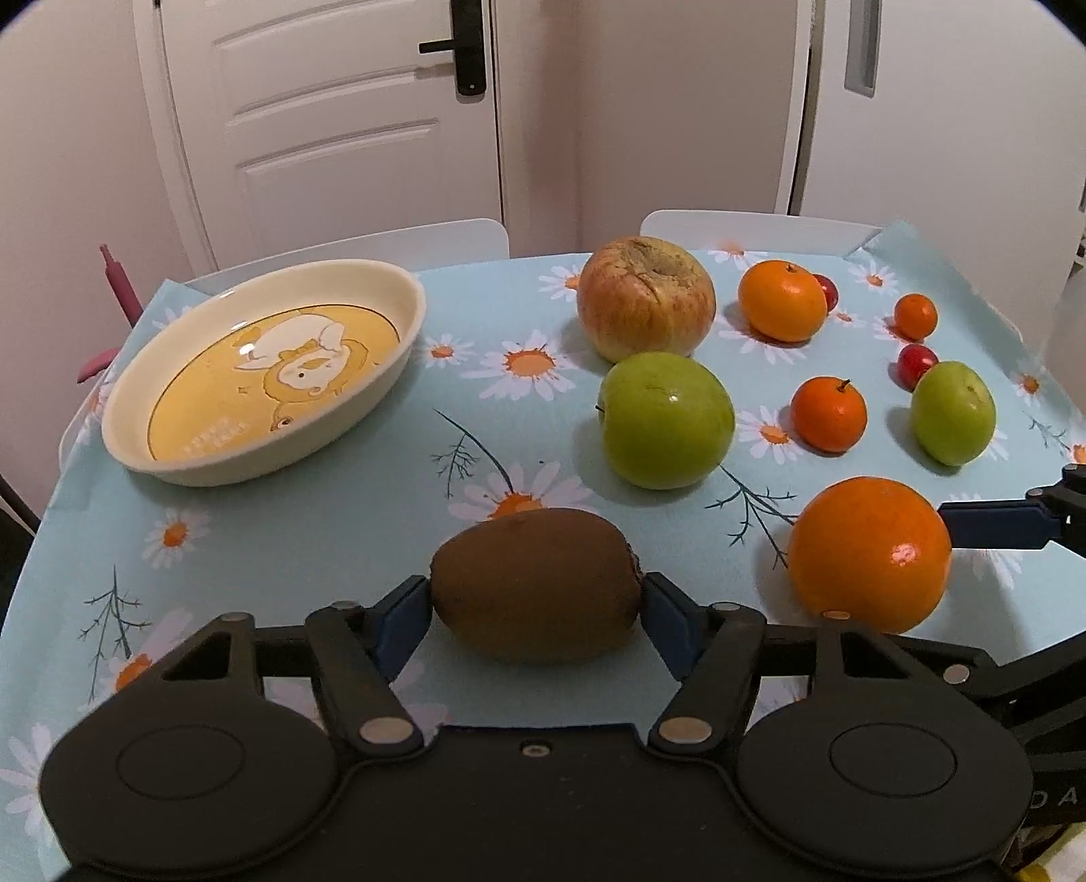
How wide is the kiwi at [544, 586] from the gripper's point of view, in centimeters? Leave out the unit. 5.9
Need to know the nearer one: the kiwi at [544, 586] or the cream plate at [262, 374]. kiwi
